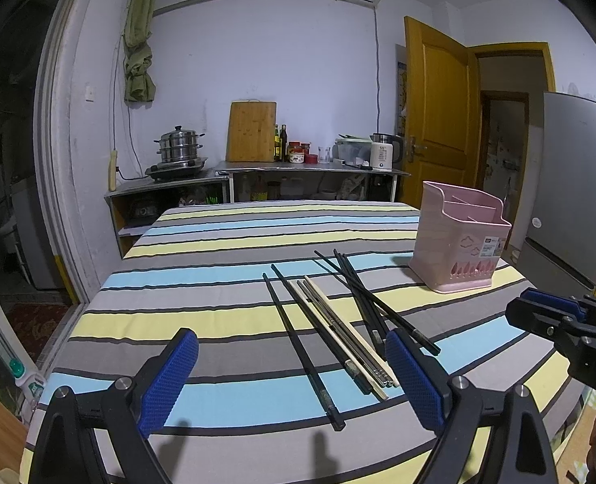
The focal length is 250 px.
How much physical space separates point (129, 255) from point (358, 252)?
1.366 ft

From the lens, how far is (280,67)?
1457mm

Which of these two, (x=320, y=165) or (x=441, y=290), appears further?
(x=320, y=165)

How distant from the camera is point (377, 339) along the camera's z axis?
23.0cm

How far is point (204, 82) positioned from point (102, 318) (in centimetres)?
172.7

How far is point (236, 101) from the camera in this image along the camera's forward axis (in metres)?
1.50

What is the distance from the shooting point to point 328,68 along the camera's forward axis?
151.5cm

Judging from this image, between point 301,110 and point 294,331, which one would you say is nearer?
point 294,331

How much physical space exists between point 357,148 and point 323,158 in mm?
250

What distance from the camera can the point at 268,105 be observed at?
1.52 metres

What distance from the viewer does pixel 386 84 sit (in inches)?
64.07

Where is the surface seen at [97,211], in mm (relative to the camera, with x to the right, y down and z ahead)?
(-1065, -184, 1002)

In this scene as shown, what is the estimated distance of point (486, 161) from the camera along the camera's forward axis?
2673mm

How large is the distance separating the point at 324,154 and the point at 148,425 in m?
1.75

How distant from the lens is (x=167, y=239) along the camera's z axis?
0.46 meters

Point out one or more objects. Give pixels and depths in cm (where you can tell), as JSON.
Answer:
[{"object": "metal counter", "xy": [308, 167], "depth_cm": 143.1}, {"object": "table", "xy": [215, 260], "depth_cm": 37.8}, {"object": "pink plastic utensil basket", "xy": [460, 242], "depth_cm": 28.2}, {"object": "fridge", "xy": [571, 187]}, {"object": "steamer pot", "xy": [180, 145], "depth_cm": 125.1}]

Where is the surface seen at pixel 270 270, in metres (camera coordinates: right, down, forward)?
(-0.040, 0.041, 0.361)

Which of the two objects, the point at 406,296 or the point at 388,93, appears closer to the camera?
the point at 406,296
